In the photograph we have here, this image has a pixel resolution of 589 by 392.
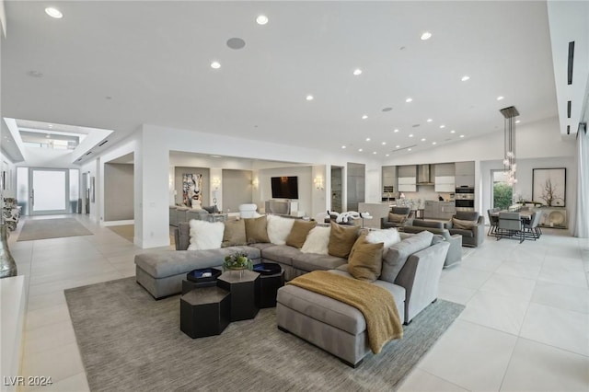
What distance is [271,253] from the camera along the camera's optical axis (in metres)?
4.39

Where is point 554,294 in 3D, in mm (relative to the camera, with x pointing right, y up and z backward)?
(3668, -1383, -3906)

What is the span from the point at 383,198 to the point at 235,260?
12.9 metres

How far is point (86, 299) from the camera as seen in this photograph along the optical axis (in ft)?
11.9

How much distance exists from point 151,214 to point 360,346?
6146 millimetres

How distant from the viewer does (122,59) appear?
378 centimetres

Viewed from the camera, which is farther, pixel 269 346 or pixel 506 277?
pixel 506 277

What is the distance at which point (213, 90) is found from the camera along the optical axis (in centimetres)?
502

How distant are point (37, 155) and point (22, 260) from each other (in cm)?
1181

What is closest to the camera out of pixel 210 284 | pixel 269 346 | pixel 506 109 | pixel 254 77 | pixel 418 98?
pixel 269 346

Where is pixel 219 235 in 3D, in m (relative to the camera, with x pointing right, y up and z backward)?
(-1.25, -0.65, -4.62)

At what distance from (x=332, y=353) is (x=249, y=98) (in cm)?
469

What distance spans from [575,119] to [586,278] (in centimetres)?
440

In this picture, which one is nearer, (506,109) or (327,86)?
(327,86)

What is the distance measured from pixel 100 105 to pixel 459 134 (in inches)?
452

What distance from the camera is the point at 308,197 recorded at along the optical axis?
498 inches

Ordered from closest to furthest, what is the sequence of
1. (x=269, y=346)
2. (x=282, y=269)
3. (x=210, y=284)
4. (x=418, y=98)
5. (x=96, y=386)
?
1. (x=96, y=386)
2. (x=269, y=346)
3. (x=210, y=284)
4. (x=282, y=269)
5. (x=418, y=98)

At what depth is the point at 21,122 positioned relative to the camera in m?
11.5

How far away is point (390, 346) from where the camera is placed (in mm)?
2596

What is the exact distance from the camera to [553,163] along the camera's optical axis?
10.2 metres

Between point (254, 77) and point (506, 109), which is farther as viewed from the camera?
point (506, 109)

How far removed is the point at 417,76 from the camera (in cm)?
507

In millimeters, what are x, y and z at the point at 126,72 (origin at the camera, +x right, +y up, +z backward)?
(-2514, 1853, -4145)
